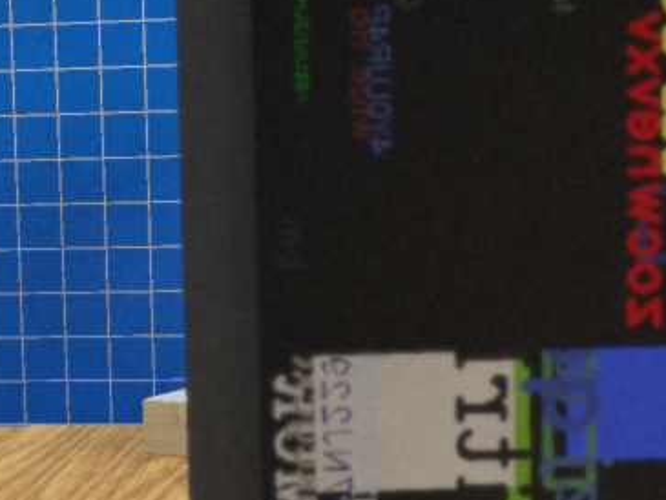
1. What's the depth to point (254, 112) in cm?
21.4
2. Find the distance between point (20, 338) and point (519, 460). I need it in cm.
104.8
3. point (424, 73) or point (20, 338) nearer to camera
point (424, 73)
4. What distance is point (411, 391) from the camera at in cm?
21.8
5. Estimate, in the real 3D scene, the distance from point (254, 112) to point (424, 73). I need it in cm.
2.1
6. Say the depth of point (661, 438). I need it in cm.
22.1
